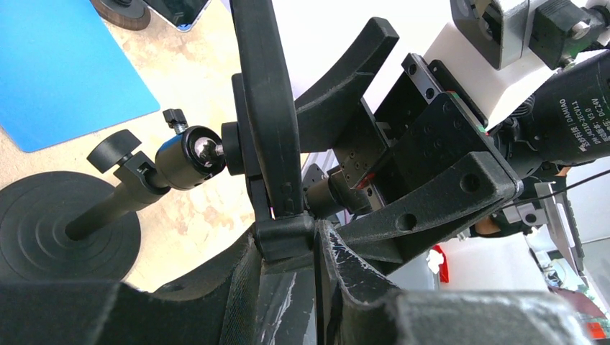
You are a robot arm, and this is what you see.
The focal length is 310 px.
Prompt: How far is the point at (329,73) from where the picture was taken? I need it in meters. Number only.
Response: 0.198

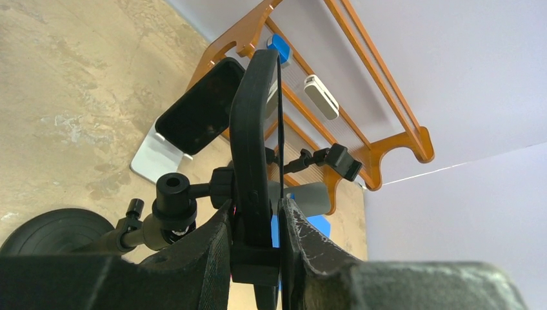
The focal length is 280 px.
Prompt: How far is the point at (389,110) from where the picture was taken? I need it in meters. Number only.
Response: 0.732

